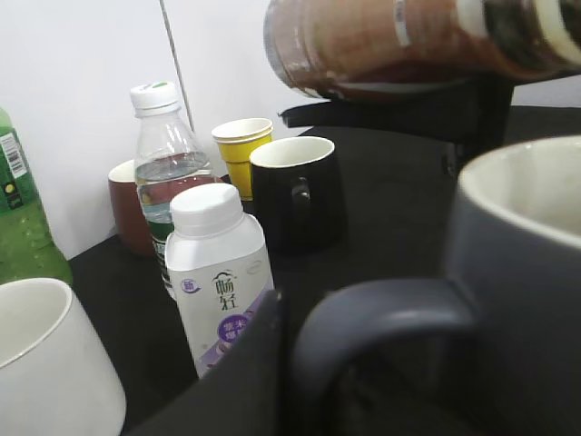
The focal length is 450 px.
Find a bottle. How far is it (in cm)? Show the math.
Location: (216, 256)
Endpoints: (175, 288), (268, 263)
Span in pixels = sqrt((268 - 175)^2 + (288 - 263)^2) = 96 px
Actual span: about 5.2 cm
Depth = focal length * actual span / span in pixels = 450 * 5.2 / 96 = 24.4 cm
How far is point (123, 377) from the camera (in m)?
0.29
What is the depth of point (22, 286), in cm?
25.9
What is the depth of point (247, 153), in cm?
50.0
